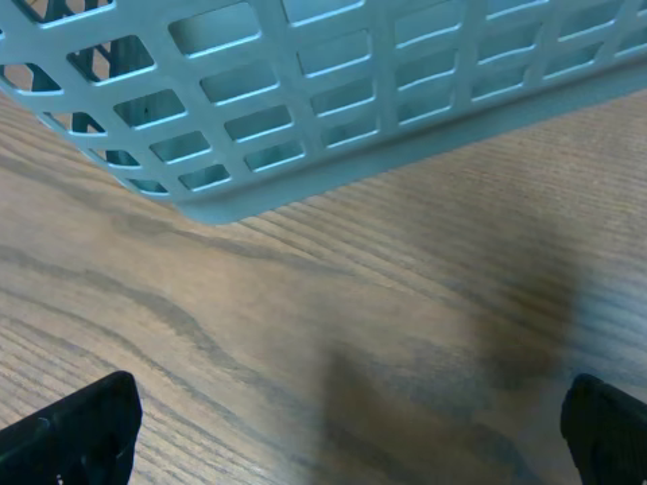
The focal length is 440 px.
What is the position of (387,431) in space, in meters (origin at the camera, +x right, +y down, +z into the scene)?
(0.027, 0.079, 0.180)

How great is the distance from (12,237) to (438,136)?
0.863ft

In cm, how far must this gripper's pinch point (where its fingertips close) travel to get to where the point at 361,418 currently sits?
9.9

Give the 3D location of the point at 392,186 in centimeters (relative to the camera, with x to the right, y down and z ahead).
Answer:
(3.8, -3.1, 24.0)

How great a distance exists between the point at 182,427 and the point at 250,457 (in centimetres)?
3.5

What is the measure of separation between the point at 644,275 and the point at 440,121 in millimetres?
116

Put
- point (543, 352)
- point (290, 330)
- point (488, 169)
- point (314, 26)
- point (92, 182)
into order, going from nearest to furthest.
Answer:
point (314, 26)
point (543, 352)
point (290, 330)
point (488, 169)
point (92, 182)

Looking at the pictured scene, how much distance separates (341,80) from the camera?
16.4 centimetres

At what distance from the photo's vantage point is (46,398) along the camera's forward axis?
220 millimetres

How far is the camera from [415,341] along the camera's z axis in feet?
0.641

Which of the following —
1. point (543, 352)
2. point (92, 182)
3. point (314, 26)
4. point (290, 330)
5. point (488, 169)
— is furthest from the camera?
point (92, 182)

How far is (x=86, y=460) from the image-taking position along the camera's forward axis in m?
0.083

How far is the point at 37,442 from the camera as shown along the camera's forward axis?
2.70 inches

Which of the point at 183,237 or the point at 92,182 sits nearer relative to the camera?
the point at 183,237

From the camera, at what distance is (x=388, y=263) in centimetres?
21.7

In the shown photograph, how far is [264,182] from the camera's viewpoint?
220mm

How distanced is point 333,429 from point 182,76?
14.8cm

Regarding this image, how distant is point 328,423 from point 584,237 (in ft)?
0.482

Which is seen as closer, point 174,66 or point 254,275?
point 174,66

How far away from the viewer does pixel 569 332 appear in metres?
0.183

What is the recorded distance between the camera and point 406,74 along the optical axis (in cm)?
17.7

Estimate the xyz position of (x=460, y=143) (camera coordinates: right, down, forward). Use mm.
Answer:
(75, -54, 236)

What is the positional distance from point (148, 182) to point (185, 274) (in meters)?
0.056

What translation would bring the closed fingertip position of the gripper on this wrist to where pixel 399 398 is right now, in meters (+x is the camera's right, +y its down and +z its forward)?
(0.028, 0.032, 0.090)

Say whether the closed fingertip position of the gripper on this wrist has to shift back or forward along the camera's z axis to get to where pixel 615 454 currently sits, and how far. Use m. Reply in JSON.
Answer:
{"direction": "back", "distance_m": 0.020}

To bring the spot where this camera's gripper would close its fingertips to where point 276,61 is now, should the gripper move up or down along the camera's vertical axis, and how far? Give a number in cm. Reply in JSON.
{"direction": "up", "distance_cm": 9.6}

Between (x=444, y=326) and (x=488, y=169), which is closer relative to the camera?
(x=444, y=326)
